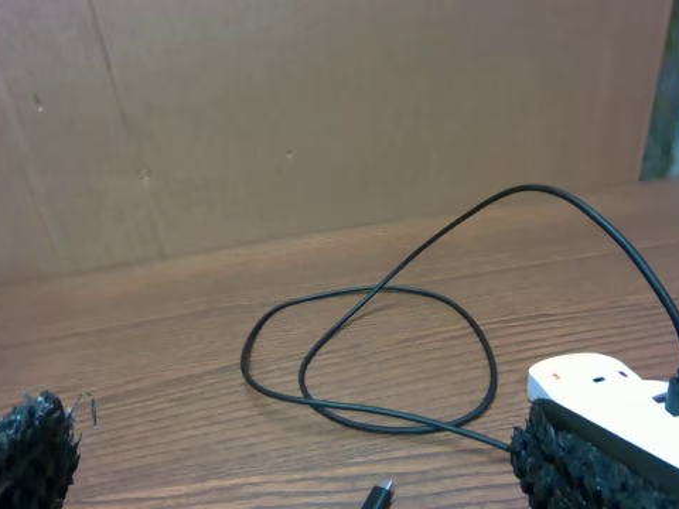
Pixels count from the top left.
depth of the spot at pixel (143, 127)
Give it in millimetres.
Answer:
548 mm
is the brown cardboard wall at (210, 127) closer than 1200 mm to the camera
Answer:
Yes
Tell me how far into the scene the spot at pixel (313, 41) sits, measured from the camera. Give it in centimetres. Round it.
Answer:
53 cm
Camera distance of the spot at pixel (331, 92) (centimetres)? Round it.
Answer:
56 cm
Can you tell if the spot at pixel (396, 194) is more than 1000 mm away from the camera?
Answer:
No
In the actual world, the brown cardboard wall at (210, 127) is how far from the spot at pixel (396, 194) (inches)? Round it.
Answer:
10 in
